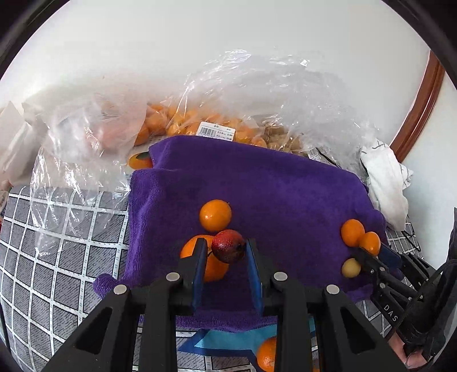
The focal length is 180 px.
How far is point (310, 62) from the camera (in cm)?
24.3
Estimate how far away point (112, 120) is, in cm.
18.6
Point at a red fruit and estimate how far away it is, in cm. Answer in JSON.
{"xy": [229, 244], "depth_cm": 11.8}
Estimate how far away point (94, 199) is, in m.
0.164
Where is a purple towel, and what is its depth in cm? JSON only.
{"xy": [292, 203], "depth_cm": 23.0}
